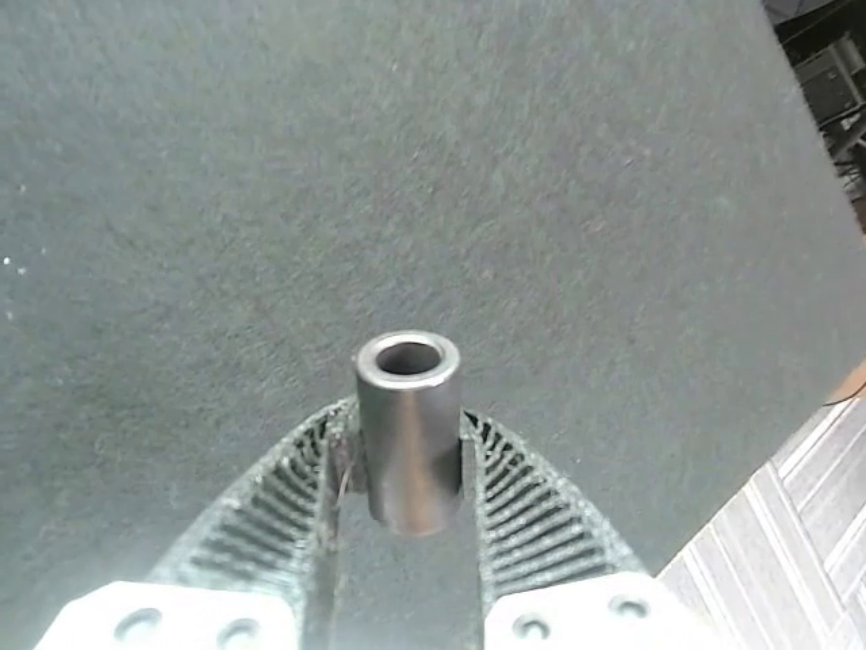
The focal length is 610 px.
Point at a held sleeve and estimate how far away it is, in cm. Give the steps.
Location: (407, 446)
Endpoints: (362, 434), (459, 432)
Apparent size = sqrt((459 - 362)^2 + (434 - 432)^2) = 97 px
Real size ≈ 1.8 cm
Distance from the camera = focal length * real size / apparent size = 610 * 1.8 / 97 = 11.3 cm
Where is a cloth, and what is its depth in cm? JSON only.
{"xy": [202, 164], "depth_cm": 19.2}
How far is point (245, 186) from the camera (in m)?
0.20
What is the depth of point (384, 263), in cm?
21.6
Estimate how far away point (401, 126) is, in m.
0.23
